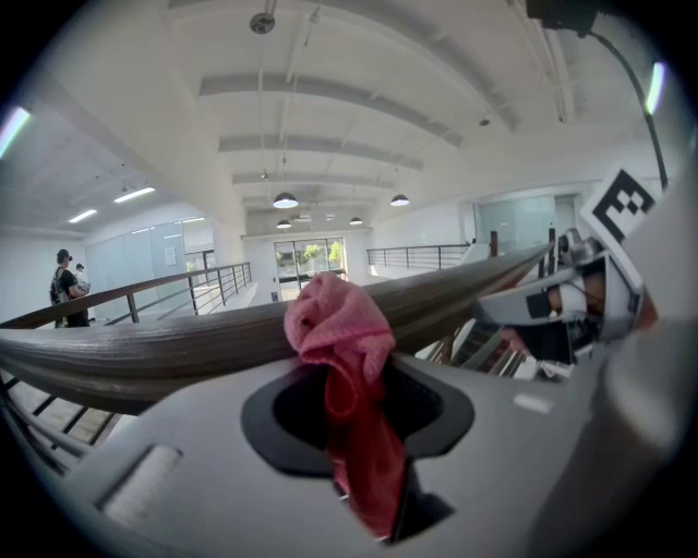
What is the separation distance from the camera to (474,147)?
296.5cm

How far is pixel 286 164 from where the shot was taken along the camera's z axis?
3796 mm

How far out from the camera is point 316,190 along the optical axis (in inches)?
221.76

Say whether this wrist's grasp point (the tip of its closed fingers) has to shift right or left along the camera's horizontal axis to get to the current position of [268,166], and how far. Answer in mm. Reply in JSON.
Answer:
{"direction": "left", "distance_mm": 2211}

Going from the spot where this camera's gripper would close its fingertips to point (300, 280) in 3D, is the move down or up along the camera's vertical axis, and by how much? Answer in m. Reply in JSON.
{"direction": "down", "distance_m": 0.467}

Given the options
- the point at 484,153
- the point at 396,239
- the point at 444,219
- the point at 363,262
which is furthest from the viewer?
the point at 363,262

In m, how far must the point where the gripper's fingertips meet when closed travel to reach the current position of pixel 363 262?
7.84

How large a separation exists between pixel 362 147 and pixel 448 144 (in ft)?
7.56

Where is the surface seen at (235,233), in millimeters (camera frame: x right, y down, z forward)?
(-4067, -1265, 4976)

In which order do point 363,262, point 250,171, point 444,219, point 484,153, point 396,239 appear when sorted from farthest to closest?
point 363,262 → point 396,239 → point 444,219 → point 250,171 → point 484,153

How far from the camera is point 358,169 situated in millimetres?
4633

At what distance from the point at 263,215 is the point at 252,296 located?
11.282 ft

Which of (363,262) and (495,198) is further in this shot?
(363,262)

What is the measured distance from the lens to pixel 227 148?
245.6 centimetres

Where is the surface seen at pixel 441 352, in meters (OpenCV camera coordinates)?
(1.653, 1.518, 2.552)

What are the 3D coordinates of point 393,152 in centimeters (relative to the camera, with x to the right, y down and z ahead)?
(118.6, -326.8, 386.5)

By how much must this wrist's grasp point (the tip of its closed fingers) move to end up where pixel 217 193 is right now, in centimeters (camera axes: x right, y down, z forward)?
(-294.9, -174.4, 270.8)

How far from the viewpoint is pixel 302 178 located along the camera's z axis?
443.2 cm

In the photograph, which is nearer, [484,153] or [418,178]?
[484,153]

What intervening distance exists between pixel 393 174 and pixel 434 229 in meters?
2.37

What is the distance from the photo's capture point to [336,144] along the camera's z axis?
335.8 centimetres

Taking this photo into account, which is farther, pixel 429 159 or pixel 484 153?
pixel 429 159

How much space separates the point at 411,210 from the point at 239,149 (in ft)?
17.28

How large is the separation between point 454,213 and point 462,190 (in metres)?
0.71

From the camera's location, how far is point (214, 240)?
3.45 meters

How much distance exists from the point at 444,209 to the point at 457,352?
154.50 inches

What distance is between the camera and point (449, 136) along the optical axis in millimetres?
2968
